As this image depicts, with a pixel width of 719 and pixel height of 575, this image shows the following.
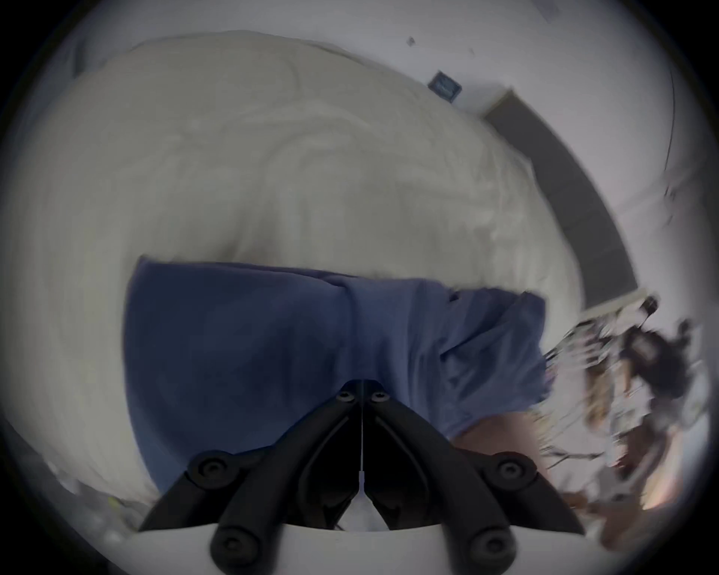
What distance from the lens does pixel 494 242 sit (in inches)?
12.91

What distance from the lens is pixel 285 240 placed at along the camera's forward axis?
149 mm

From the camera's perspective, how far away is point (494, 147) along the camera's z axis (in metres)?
0.61

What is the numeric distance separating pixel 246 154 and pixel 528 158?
3.530 ft

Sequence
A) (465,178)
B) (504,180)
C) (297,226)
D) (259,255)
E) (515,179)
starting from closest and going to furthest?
(259,255), (297,226), (465,178), (504,180), (515,179)

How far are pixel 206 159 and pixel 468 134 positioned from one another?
0.70 meters

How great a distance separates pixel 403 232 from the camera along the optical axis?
0.21m

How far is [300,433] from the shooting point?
0.203 feet

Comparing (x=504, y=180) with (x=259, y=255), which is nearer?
(x=259, y=255)

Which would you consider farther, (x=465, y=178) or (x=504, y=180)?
(x=504, y=180)

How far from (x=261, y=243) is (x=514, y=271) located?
0.43 meters

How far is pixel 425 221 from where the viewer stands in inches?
9.37

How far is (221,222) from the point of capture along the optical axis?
0.419ft

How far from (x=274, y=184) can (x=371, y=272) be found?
0.11m

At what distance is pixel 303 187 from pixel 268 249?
0.07 metres

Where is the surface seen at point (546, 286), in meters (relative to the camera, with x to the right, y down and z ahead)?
(0.512, -0.004, 0.439)

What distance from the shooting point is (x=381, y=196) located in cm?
21.2

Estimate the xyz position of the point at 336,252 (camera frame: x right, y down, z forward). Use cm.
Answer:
(-1.8, -2.8, 16.8)

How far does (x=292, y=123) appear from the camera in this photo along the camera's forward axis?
179mm

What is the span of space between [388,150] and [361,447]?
0.31 m

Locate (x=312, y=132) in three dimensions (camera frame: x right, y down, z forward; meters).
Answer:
(-0.052, -0.170, 0.189)

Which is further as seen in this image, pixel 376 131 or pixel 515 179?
pixel 515 179

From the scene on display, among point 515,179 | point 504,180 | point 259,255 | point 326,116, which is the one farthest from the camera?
point 515,179
